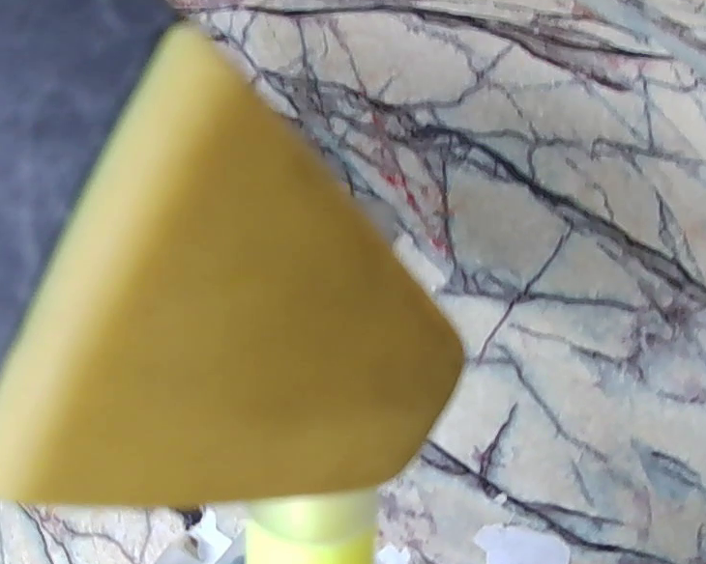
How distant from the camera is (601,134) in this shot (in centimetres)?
31.6

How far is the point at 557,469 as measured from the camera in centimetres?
22.8

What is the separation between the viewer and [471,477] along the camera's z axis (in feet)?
0.775

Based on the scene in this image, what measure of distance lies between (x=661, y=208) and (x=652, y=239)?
1.9cm

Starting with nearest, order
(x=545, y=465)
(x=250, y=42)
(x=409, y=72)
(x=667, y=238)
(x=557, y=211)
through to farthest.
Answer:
1. (x=545, y=465)
2. (x=667, y=238)
3. (x=557, y=211)
4. (x=409, y=72)
5. (x=250, y=42)

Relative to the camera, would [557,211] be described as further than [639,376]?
Yes

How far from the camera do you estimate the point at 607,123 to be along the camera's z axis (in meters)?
0.320

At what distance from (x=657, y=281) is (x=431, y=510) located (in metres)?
0.137

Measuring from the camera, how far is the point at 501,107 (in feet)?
1.134

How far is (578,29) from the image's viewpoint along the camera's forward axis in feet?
1.214

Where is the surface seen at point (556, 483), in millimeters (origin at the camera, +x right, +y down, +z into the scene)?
(77, 75, 226)

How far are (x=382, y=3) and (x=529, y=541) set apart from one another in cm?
37.1

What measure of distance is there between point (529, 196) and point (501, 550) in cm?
16.7

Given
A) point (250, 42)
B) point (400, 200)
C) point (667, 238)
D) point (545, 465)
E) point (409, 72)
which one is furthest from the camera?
point (250, 42)

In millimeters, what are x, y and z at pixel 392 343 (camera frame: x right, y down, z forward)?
(3, 5, 53)

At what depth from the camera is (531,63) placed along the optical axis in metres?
0.361

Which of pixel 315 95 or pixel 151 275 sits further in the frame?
pixel 315 95

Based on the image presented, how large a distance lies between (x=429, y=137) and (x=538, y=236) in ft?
0.293

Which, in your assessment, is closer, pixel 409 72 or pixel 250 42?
pixel 409 72

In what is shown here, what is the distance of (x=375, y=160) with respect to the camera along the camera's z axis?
34.6 centimetres

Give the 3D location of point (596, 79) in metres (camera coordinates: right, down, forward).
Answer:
(0.141, -0.115, 0.341)

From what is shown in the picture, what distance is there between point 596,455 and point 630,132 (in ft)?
0.574

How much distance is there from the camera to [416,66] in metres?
0.385
